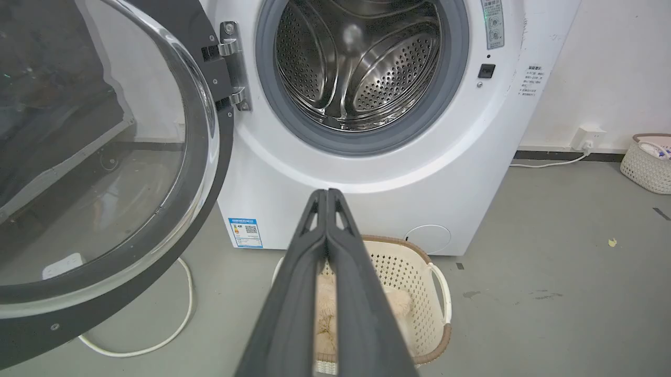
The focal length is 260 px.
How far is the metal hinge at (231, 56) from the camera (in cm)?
40.2
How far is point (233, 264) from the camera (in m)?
0.667
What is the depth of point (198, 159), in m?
0.328
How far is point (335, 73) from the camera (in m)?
0.767
